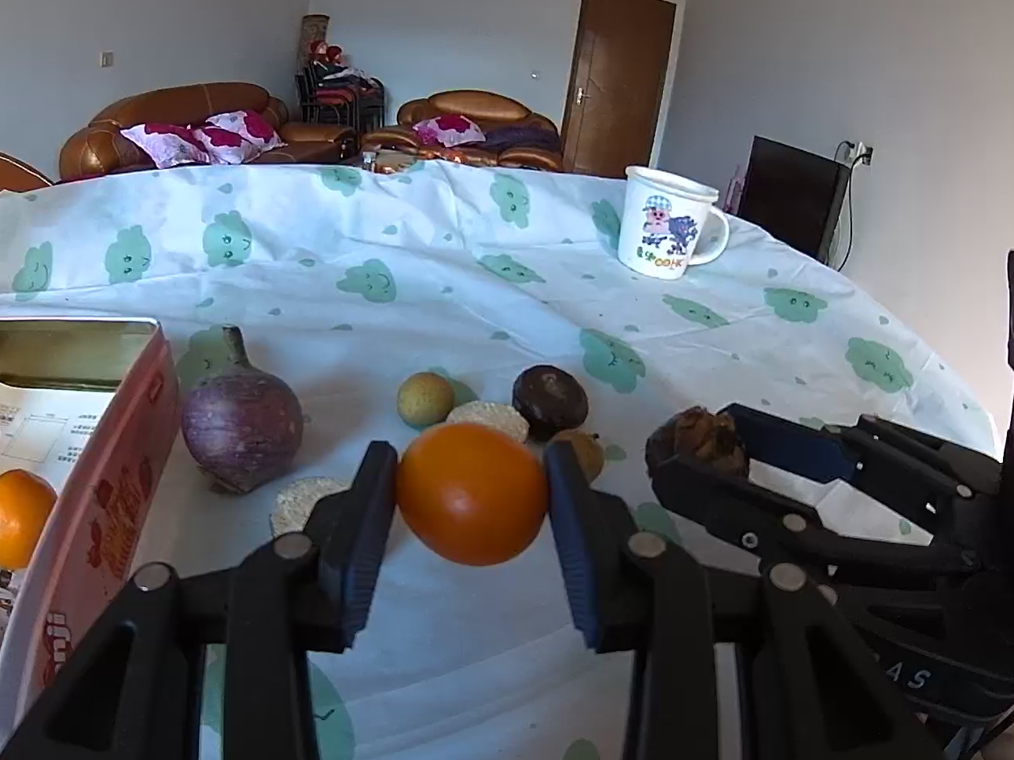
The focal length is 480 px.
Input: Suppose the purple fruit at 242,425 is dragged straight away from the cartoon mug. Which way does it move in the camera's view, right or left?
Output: left
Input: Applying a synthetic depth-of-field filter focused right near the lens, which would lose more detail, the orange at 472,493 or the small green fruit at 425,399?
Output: the small green fruit
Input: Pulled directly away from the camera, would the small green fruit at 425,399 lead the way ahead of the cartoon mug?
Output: no
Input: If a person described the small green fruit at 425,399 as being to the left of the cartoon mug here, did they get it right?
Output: yes
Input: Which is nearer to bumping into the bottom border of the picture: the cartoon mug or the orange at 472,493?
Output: the orange
